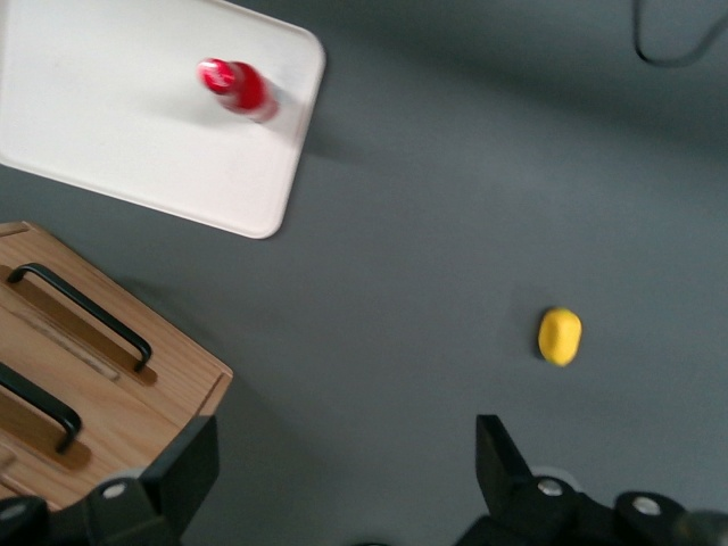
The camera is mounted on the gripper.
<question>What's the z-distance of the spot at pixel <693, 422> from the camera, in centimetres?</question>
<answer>69.5 centimetres</answer>
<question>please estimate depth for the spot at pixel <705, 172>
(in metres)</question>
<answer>0.595 metres</answer>
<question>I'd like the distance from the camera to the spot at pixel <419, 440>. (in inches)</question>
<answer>26.8 inches</answer>
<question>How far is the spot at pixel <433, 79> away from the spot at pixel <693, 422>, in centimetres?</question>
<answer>66.9 centimetres</answer>
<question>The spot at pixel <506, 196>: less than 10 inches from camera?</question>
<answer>no</answer>
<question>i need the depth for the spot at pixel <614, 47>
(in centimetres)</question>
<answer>55.0 centimetres</answer>
